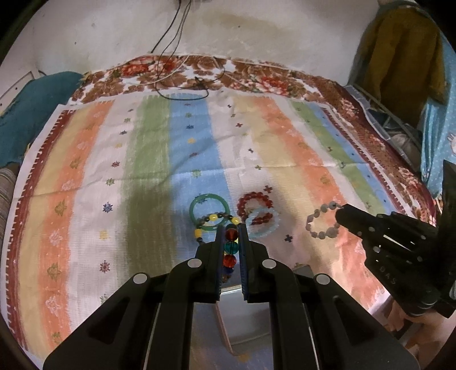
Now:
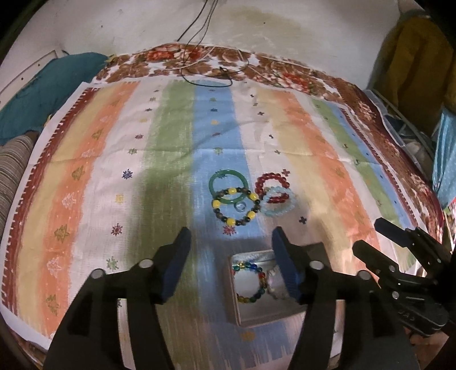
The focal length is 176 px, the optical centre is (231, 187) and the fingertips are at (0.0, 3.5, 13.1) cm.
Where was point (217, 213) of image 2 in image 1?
[200, 243]
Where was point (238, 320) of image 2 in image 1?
[228, 345]
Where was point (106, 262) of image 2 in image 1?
[100, 299]
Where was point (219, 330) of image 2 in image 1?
[216, 354]
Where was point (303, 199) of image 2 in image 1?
[288, 216]
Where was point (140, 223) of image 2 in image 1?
[127, 259]
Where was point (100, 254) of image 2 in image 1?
[94, 292]
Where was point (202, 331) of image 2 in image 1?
[200, 358]
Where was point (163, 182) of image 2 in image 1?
[143, 214]
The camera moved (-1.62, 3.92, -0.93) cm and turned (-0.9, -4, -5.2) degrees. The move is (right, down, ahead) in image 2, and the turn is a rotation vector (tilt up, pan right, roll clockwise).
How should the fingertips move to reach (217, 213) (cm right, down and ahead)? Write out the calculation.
Same point in image 1: (200, 243)
Lens distortion: too large to triangulate
Estimated depth ≈ 29.1 cm
Right of the camera = (x - centre x) · depth / focal length = (217 - 231) · 29.1 / 176 = -2.3 cm
Down from the camera = (y - centre y) · depth / focal length = (213 - 187) · 29.1 / 176 = 4.3 cm
Offset = (right, down, depth) - fingertips = (-2.3, 4.3, 29.1) - (0.0, 3.5, 13.1) = (-2.3, 0.8, 16.0) cm
Between the fingers? no
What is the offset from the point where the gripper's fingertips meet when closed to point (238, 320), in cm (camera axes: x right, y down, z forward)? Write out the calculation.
Same point in image 1: (228, 345)
Lens distortion: too large to triangulate
Estimated depth ≈ 15.2 cm
Right of the camera ≈ 0.8 cm
Down from the camera ≈ 14.6 cm
Offset = (right, down, depth) - fingertips = (0.8, 14.6, 15.2) - (0.0, 3.5, 13.1) = (0.8, 11.1, 2.1) cm
Between the fingers? no
